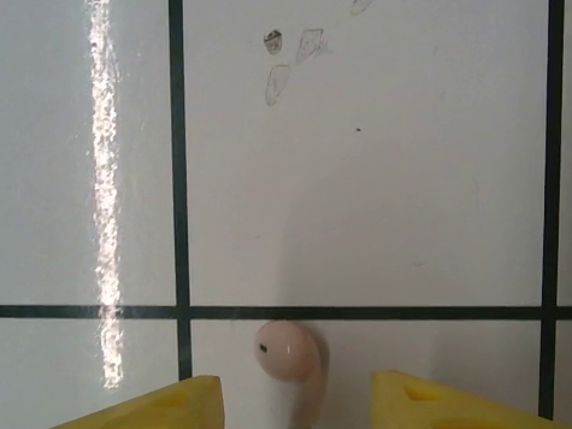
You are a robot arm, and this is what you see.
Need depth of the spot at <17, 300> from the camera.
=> approximately 137 mm
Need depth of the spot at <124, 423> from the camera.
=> approximately 70 mm
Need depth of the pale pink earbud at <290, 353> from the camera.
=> approximately 129 mm
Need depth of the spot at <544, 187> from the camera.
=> approximately 126 mm
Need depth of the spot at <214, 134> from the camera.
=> approximately 130 mm
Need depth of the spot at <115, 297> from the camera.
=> approximately 135 mm
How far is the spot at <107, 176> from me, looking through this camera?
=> approximately 133 mm
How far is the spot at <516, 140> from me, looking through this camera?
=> approximately 125 mm
